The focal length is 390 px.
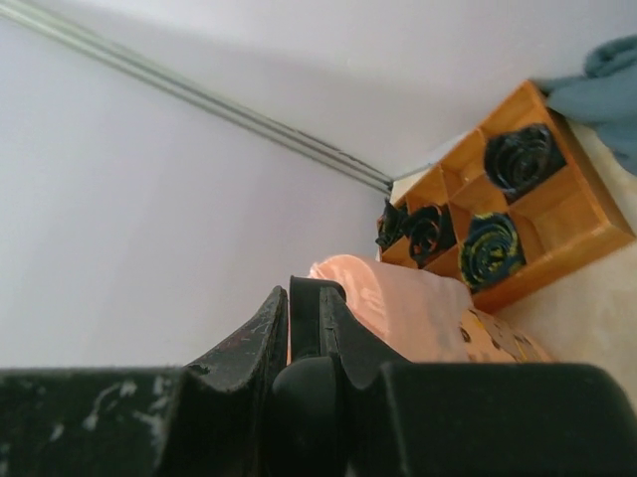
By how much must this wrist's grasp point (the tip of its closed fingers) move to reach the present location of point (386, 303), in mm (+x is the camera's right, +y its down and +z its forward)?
(56, 27, 150)

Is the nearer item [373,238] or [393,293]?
[393,293]

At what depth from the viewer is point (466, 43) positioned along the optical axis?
0.491 m

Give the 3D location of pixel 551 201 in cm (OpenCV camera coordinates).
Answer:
(28.0, -4.9, 46.3)

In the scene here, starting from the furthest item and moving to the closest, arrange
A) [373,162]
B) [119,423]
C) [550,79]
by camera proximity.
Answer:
[373,162]
[550,79]
[119,423]

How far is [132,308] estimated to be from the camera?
674 mm

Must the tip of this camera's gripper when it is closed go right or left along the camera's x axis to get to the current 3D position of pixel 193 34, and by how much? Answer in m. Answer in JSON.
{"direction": "left", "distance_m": 0.195}

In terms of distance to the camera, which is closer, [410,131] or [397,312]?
[397,312]

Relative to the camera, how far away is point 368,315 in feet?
1.343

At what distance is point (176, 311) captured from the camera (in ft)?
2.310

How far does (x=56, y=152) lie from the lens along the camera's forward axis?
651 mm

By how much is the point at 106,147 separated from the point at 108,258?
198 mm

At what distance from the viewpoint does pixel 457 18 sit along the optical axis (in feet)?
1.509

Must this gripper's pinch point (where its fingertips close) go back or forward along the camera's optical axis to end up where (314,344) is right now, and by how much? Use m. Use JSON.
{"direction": "back", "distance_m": 0.031}

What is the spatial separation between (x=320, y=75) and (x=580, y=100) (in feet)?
1.218

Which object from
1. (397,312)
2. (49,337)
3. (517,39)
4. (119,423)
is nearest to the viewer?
(119,423)

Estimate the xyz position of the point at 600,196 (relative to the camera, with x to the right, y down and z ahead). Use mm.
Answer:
(292, -47, 399)

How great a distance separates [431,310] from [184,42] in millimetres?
599

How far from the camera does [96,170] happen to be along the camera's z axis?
2.211 feet

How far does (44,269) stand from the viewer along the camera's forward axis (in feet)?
2.054

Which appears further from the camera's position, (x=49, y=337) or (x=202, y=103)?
(x=202, y=103)

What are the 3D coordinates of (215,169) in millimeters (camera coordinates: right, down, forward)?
(-201, -141, 761)

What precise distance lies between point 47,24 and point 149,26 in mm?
192

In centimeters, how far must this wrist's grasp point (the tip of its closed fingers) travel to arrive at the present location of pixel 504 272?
36.7

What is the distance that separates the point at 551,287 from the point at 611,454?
1.595 feet

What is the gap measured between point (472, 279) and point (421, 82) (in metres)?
0.306

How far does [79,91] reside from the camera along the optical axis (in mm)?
675
